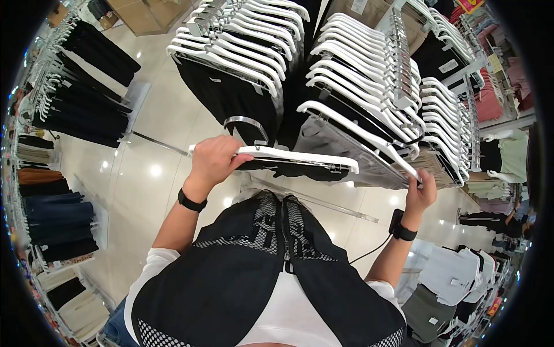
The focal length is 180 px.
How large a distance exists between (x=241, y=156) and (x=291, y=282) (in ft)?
0.734

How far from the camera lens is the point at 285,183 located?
1.539 m

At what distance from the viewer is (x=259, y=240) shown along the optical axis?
29.2cm

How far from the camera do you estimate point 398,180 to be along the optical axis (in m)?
0.355

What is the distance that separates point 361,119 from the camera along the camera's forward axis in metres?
0.394

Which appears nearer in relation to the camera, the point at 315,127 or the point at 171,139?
the point at 315,127

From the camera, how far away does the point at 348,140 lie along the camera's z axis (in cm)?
35.5

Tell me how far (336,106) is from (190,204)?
411 mm

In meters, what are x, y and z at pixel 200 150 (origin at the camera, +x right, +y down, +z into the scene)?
(-0.130, -0.033, 0.310)

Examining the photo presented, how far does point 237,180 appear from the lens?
1408mm

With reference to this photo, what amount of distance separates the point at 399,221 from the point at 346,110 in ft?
1.038

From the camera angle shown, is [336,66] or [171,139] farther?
[171,139]

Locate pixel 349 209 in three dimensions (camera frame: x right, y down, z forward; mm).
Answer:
(735, 396, 1523)

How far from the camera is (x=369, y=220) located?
1530 millimetres

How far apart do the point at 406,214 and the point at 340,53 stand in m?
0.411

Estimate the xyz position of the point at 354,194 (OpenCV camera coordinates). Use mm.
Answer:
(777, 247, 1506)

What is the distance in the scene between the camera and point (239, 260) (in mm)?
231

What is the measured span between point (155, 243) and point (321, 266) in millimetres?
357

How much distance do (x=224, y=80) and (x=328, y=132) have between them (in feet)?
0.993

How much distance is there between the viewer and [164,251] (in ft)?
0.970
